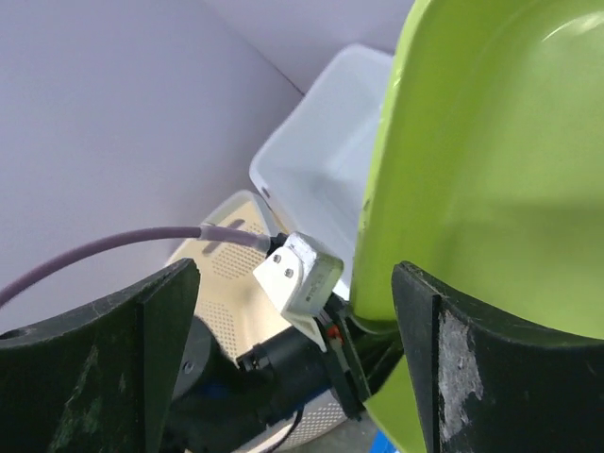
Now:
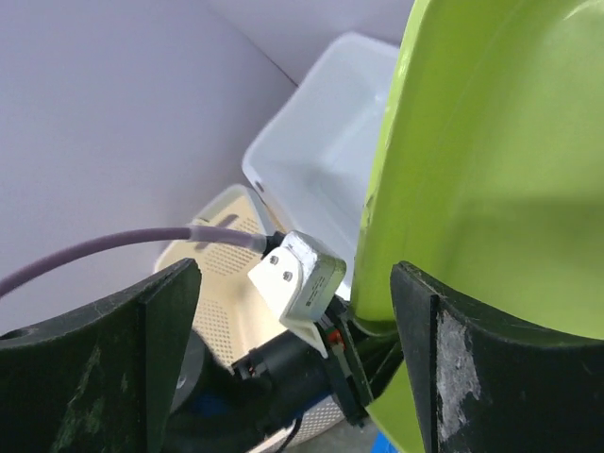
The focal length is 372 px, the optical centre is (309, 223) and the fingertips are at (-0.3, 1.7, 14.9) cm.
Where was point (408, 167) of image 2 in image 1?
[402, 173]
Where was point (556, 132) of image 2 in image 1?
[541, 141]
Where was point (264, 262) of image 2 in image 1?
[268, 261]
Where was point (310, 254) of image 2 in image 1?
[309, 253]
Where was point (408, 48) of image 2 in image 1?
[401, 62]
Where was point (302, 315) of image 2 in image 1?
[302, 310]
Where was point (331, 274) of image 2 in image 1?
[329, 271]
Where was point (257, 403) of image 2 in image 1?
[259, 391]
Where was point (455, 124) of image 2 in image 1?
[446, 133]
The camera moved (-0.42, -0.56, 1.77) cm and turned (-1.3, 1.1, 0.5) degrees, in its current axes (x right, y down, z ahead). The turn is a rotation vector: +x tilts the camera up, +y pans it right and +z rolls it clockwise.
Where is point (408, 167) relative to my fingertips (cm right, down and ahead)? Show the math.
In image 1: (402, 173)
Lens distortion: small
With the camera's turn undone = (402, 173) rotated by (1.3, -1.1, -0.5) degrees = (394, 164)
Shift in x = 394 - 408 = -14 px
Pixels from centre = 394 - 309 = 85 px
Depth = (focal length * move right - pixels from centre * move ahead) / shift = (372 * (-0.42) - 85 * 1.77) / (-14) = (-156.24 - 150.45) / (-14) = -306.69 / (-14) = 21.9 cm
Right of the camera = (x - centre x) * depth / focal length = (408 - 309) * 21.9 / 372 = 5.8 cm
Down from the camera = (y - centre y) * depth / focal length = (167 - 223) * 21.9 / 372 = -3.3 cm
From the fingertips = (right, down, depth) - fingertips = (5.8, -3.3, 21.9) - (-0.3, 1.7, 14.9) = (6.1, -5.0, 7.0) cm
Between the fingers? no
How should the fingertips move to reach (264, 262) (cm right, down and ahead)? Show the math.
In image 1: (268, 261)
Lens distortion: small
With the camera's turn undone = (268, 261) rotated by (1.3, -1.1, -0.5) degrees = (261, 253)
Shift in y = 253 - 262 = -9 px, too small to triangulate
Depth ≈ 22.8 cm
Right of the camera = (x - centre x) * depth / focal length = (264 - 309) * 22.8 / 372 = -2.8 cm
Down from the camera = (y - centre y) * depth / focal length = (262 - 223) * 22.8 / 372 = 2.4 cm
From the fingertips = (right, down, depth) - fingertips = (-2.8, 2.4, 22.8) - (-0.3, 1.7, 14.9) = (-2.5, 0.7, 7.9) cm
Between the fingers? no
